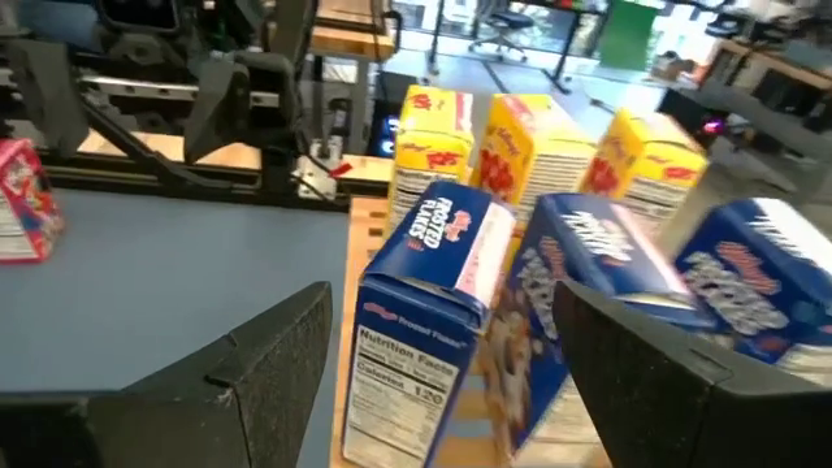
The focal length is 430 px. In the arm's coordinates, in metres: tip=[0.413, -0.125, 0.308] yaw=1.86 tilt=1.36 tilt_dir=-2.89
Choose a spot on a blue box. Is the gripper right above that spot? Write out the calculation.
Blue box: at (755, 255)
Where the gripper would land: below the picture
Error right in the picture ≈ 0.149 m
Error up in the picture ≈ 0.072 m
Picture right, in the arm's axes = (cos(yaw), sin(yaw)) = (cos(1.86), sin(1.86)) = (-0.285, 0.958)
Picture up, in the arm's axes = (-sin(yaw), cos(yaw)) = (-0.958, -0.285)
Move = error right × picture right + error up × picture up = 0.149 × (-0.285, 0.958) + 0.072 × (-0.958, -0.285) = (-0.111, 0.122) m
New position = tip + move = (0.413, -0.125) + (-0.111, 0.122) = (0.302, -0.003) m
Distance to move = √((-0.111)² + 0.122²) = 0.165 m
Lined up (within 0.02 m)? 0.165 ≥ 0.02, so no
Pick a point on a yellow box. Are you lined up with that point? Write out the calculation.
Yellow box: at (648, 167)
Where the gripper would land: below the picture
Error right in the picture ≈ 0.141 m
Error up in the picture ≈ 0.163 m
Picture right, in the arm's axes = (cos(yaw), sin(yaw)) = (cos(1.86), sin(1.86)) = (-0.285, 0.958)
Picture up, in the arm's axes = (-sin(yaw), cos(yaw)) = (-0.958, -0.285)
Move = error right × picture right + error up × picture up = 0.141 × (-0.285, 0.958) + 0.163 × (-0.958, -0.285) = (-0.196, 0.089) m
New position = tip + move = (0.413, -0.125) + (-0.196, 0.089) = (0.217, -0.036) m
Distance to move = √((-0.196)² + 0.089²) = 0.215 m
Lined up (within 0.02 m)? 0.215 ≥ 0.02, so no
